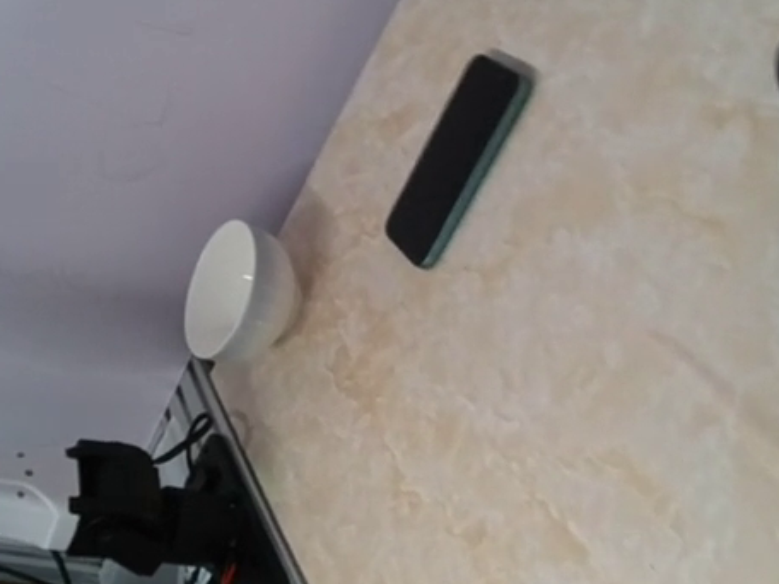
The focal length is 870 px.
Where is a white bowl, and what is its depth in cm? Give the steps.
Position in the image: (234, 263)
Opposite edges: (223, 359), (265, 233)
Apparent span = √((265 - 223)² + (359 - 233)²) = 133 px
Actual span ≈ 10.5 cm
Depth = focal length × actual span / apparent span = 870 × 10.5 / 133 = 68.7 cm
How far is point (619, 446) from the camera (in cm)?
43.0
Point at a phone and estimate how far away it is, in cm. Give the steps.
Position in the image: (489, 98)
Opposite edges: (406, 256), (510, 58)
Apparent span = √((510 - 406)² + (256 - 58)²) = 224 px
Actual span ≈ 15.4 cm
Depth = focal length × actual span / apparent span = 870 × 15.4 / 224 = 59.8 cm
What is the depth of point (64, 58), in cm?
67.2
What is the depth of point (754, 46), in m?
0.424
